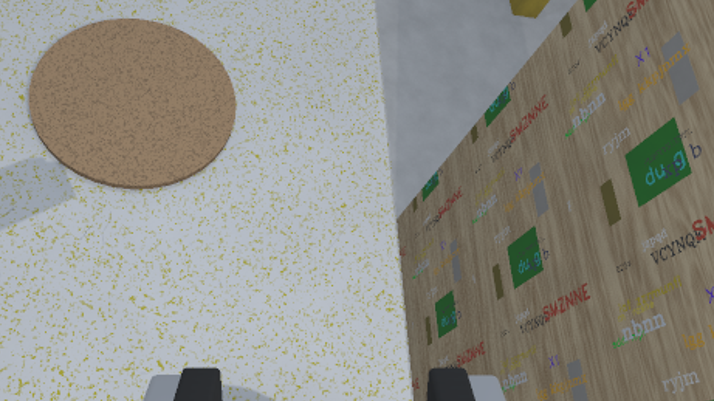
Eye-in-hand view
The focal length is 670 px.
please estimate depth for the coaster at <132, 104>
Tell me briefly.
It's roughly 13.2 inches from the lens.
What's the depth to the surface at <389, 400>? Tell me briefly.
Roughly 12.2 inches.
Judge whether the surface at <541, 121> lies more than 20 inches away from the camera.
yes
